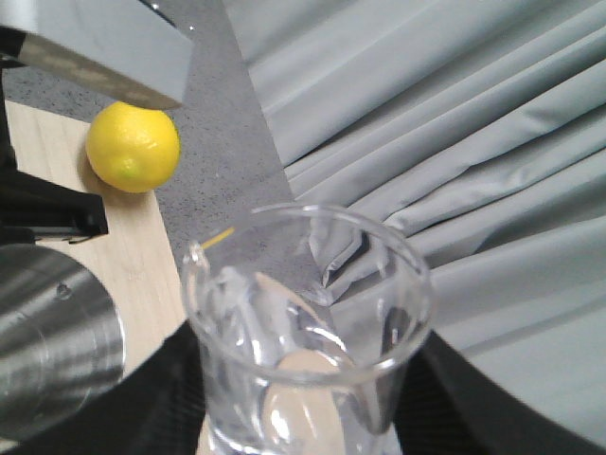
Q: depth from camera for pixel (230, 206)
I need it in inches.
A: 21.7 inches.
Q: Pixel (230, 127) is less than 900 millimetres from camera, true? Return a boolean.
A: True
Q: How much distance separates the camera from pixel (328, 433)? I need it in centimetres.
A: 10.3 centimetres.
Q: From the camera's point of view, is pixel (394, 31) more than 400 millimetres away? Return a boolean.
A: True
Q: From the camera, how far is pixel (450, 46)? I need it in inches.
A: 25.5 inches.
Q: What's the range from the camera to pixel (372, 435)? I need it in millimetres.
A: 110 millimetres.
